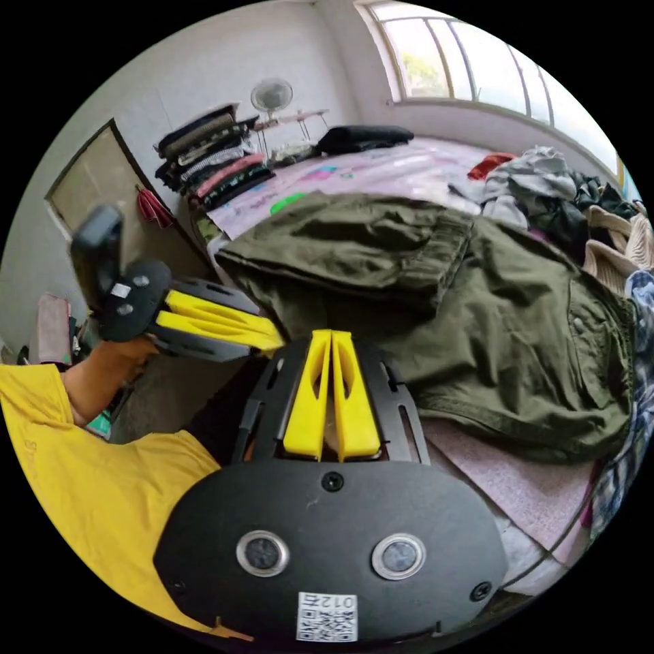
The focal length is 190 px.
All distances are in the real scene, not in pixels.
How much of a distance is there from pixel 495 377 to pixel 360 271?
189 mm

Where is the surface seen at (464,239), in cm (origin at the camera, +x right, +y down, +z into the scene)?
(18.4, -12.2, 19.6)

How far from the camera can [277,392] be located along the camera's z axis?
0.250ft

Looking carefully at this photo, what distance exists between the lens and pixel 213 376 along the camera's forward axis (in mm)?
1336

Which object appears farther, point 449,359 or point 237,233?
point 237,233

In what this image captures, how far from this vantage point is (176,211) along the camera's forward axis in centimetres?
144.5

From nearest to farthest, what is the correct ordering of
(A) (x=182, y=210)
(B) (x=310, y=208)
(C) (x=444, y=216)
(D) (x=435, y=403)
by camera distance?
(D) (x=435, y=403), (C) (x=444, y=216), (B) (x=310, y=208), (A) (x=182, y=210)

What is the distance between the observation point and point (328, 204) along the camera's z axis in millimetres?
384

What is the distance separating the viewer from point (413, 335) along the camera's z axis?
0.609 ft

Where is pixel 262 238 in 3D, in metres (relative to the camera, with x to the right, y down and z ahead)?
(-0.138, -0.207, 0.380)

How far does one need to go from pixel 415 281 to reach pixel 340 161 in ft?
3.764

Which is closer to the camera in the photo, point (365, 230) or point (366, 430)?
point (366, 430)

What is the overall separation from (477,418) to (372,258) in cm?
20.8

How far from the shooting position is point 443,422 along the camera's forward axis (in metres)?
0.147

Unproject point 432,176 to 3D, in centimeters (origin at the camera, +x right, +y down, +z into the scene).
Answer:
(39.9, -58.1, 50.5)

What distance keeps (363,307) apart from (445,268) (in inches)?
4.03

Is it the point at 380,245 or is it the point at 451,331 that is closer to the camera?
the point at 451,331

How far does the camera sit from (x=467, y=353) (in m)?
0.156

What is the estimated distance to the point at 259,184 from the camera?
0.941 m

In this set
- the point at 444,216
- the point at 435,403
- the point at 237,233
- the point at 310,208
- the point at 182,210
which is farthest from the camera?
the point at 182,210

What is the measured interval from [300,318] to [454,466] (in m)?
0.229

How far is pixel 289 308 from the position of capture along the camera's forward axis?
0.780 feet
